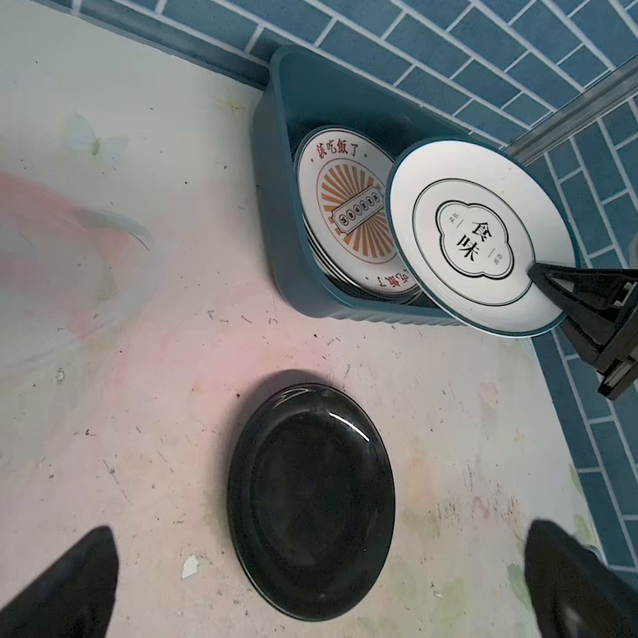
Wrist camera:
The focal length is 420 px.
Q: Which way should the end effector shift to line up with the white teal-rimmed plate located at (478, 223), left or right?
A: right
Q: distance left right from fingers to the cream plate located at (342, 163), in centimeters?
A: 2.8 to the right
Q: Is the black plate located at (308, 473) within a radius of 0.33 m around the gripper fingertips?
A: Yes
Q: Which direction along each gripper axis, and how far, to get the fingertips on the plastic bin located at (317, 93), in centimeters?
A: 0.3 to the right / 7.3 up / 41.7 forward
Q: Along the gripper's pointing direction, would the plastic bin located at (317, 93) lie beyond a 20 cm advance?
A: Yes
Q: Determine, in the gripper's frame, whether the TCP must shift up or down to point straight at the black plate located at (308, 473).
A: down
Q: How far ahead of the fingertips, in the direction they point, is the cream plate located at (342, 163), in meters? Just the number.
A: 0.383
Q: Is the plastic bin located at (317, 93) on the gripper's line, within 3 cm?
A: No
